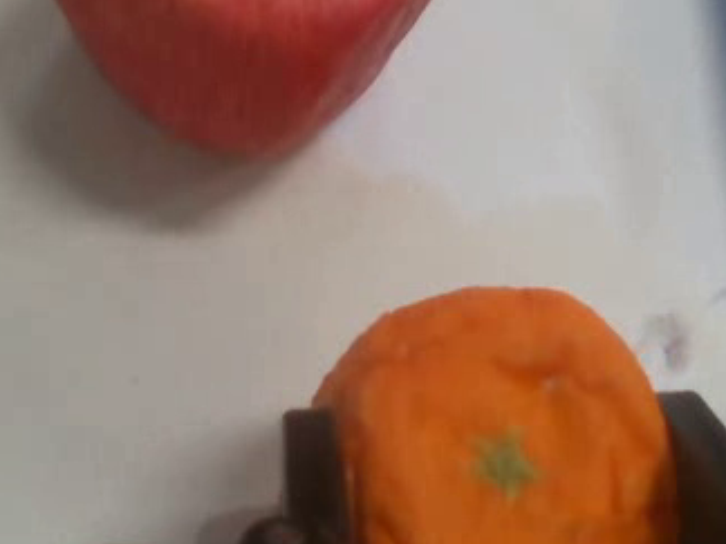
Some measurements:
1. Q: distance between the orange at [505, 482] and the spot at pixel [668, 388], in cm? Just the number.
10.5
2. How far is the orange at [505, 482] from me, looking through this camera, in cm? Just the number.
16.6
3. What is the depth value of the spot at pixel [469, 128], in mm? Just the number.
271
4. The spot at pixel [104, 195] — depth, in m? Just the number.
0.256
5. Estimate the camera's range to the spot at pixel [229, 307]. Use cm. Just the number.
25.4
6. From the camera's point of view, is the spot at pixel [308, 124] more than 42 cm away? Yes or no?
no
